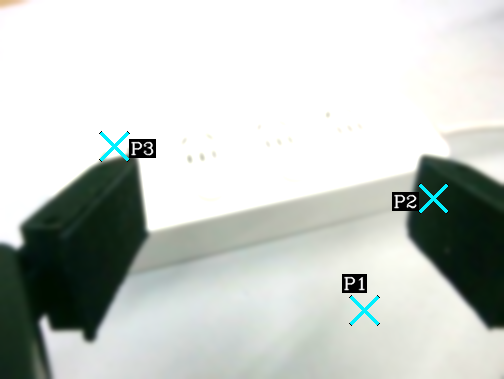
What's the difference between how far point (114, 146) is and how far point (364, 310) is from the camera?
Point (114, 146) is farther by 2.7 centimeters.
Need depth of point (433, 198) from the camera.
Close to 9.2 centimeters.
